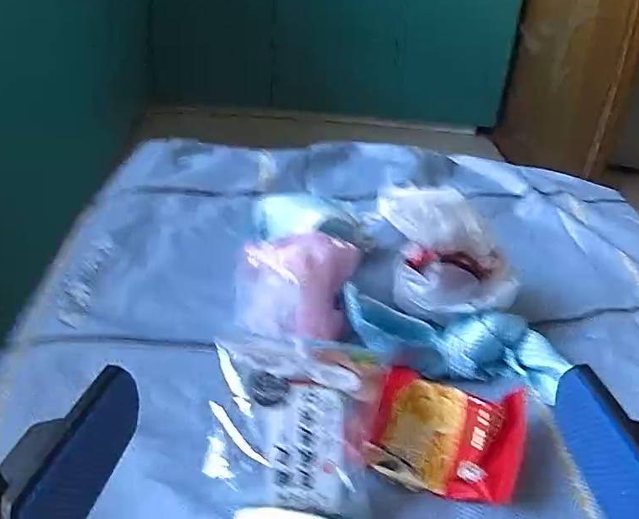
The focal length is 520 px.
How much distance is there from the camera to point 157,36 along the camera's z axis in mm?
1573

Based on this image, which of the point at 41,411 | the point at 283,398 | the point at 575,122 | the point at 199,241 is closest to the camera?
the point at 283,398

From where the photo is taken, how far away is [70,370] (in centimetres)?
27.1

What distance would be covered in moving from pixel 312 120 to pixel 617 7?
1.094 m

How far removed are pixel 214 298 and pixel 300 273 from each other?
0.090m

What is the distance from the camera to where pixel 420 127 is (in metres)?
1.835

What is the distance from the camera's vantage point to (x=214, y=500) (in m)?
0.220

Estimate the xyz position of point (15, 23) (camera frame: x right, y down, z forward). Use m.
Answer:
(-0.542, -0.403, 0.723)

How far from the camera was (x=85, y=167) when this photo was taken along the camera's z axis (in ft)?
3.829

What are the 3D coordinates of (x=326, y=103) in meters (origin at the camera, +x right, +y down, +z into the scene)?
(0.021, -0.550, 1.771)

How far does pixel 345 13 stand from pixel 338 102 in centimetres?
32.8

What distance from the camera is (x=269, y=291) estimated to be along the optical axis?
0.278m

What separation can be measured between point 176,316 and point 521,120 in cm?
164.1

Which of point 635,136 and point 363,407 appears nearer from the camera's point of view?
point 363,407

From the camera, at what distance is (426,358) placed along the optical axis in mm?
284

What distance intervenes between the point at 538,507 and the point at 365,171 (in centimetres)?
33.6

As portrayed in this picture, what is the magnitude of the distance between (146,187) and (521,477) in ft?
1.186

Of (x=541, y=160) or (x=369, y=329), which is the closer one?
(x=369, y=329)

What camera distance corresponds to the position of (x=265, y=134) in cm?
167.3

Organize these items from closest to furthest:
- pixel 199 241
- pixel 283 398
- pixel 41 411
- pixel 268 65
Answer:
pixel 283 398, pixel 41 411, pixel 199 241, pixel 268 65

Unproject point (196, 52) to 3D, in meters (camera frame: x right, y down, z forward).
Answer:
(-0.424, -0.697, 1.623)

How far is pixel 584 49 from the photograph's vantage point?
1230mm

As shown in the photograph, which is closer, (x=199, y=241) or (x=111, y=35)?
(x=199, y=241)
